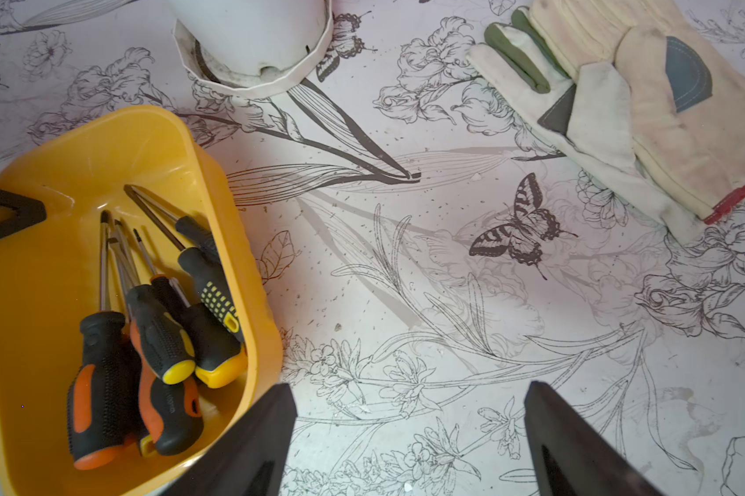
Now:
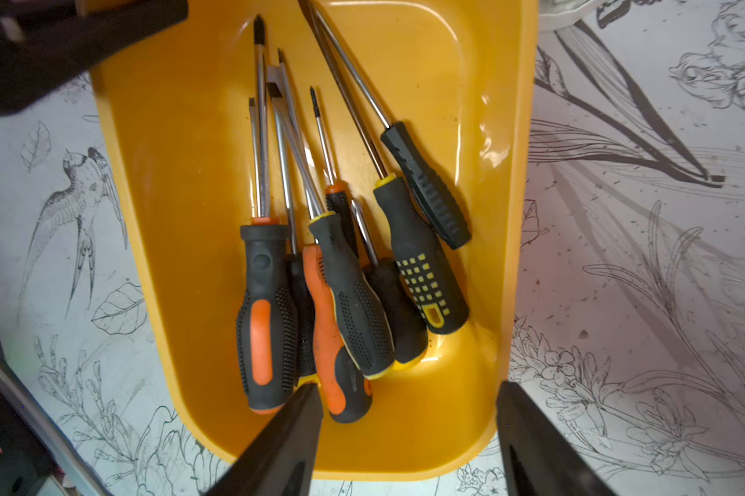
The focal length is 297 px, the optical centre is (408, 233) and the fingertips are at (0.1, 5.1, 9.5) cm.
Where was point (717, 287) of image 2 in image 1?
[426, 257]
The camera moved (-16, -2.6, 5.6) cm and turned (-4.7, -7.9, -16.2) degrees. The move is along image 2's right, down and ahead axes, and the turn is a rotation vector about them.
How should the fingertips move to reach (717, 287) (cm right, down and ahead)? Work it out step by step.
Same point in image 1: (426, 257)
Lens distortion: small
Corrected for the turn = (426, 257) rotated by (4.7, 7.9, 16.2) degrees = (463, 243)
Disparity in x = 463 - 717 = -254 px
Pixels from centre = 463 - 408 = 55 px
Depth = (focal length * move right - pixels from centre * move ahead) / disparity = (297 * (-16) - 55 * 5.6) / (-254) = (-4752 - 308) / (-254) = -5060 / (-254) = 19.9 cm
Right of the camera ~ 20.8 cm
Down from the camera ~ 3.4 cm
From the fingertips = (right, down, depth) - fingertips = (20.8, 3.4, 19.9) - (0.1, 5.1, 9.5) = (20.7, -1.7, 10.4) cm
Would the fingertips close on that exact spot? no
